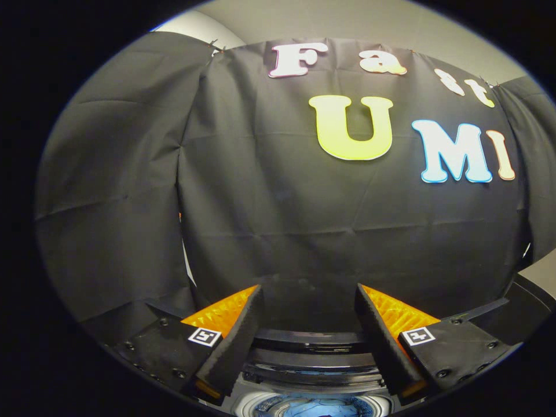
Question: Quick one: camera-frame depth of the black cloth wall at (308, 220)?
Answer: ~24.6 inches

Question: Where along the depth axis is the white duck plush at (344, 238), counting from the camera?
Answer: no white duck plush visible

